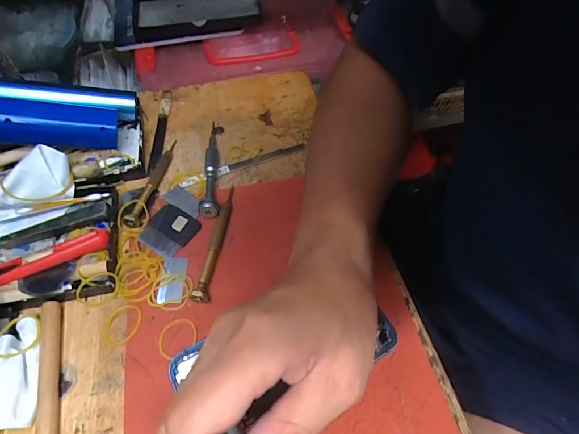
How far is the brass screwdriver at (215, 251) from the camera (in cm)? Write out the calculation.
Edges: (233, 187), (196, 301)
Actual size parallel to the image plane ≈ 9.8 cm
Size in the image = sqrt((233 - 196)^2 + (301 - 187)^2) = 120 px
Focal length ≈ 370 px
Depth = focal length * actual size / size in the image = 370 * 9.8 / 120 = 30.2 cm
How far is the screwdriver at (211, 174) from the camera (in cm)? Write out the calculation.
Edges: (213, 121), (208, 218)
Actual size parallel to the image plane ≈ 9.1 cm
Size in the image = sqrt((213 - 208)^2 + (218 - 121)^2) = 97 px
Depth = focal length * actual size / size in the image = 370 * 9.1 / 97 = 34.7 cm
